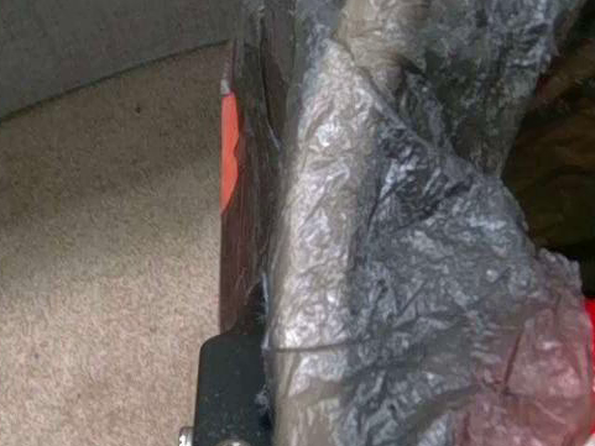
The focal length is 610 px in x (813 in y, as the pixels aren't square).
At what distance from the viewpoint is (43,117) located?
0.557 metres

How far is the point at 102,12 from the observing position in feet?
1.705

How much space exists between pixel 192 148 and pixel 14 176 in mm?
171

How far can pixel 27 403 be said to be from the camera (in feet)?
1.383

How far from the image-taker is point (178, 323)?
0.432 m

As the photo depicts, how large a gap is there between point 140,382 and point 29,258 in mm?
146

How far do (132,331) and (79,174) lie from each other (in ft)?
0.460

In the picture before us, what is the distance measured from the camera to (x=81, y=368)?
428 mm

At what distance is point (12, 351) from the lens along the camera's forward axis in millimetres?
445

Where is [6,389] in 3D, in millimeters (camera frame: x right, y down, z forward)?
(-217, 93, 430)

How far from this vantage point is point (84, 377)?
1.390 feet

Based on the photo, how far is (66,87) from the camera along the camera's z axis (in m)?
0.561

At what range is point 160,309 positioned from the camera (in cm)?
44.0

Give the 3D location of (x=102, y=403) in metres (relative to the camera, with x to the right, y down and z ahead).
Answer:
(-0.137, 0.095, 0.411)

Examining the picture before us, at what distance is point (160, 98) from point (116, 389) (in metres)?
0.212

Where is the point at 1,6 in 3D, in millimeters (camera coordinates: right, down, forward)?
(-252, -139, 502)

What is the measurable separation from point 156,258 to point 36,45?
0.653 feet
